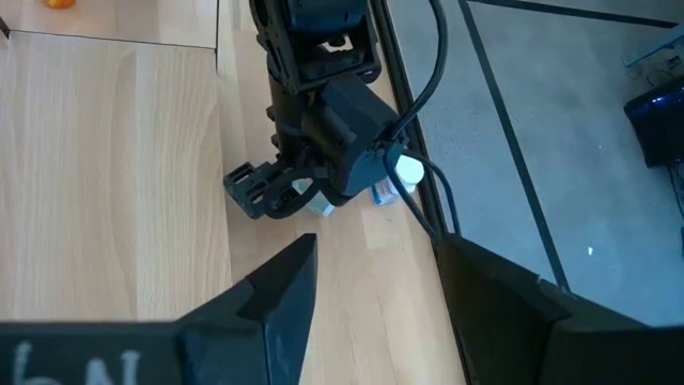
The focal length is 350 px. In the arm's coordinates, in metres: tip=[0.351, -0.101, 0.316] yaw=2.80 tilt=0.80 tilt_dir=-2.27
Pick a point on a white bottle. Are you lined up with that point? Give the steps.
White bottle: pixel (409, 169)
Spot straight below the gripper: (259, 303)
Error right in the image ≈ 0.162 m
Error up in the image ≈ 0.156 m
Image right, in the arm's axes = (cos(yaw), sin(yaw)) = (cos(2.80), sin(2.80)) = (-0.942, 0.335)
Image up, in the arm's axes = (-sin(yaw), cos(yaw)) = (-0.335, -0.942)
Move = error right * image right + error up * image up = 0.162 * (-0.942, 0.335) + 0.156 * (-0.335, -0.942) = (-0.205, -0.093) m
Goal = tip + move = (0.351, -0.101) + (-0.205, -0.093) = (0.146, -0.194) m
Length of the move = sqrt((-0.205)^2 + (-0.093)^2) = 0.225 m
Lined up (within 0.02 m)? 0.225 >= 0.02, so no
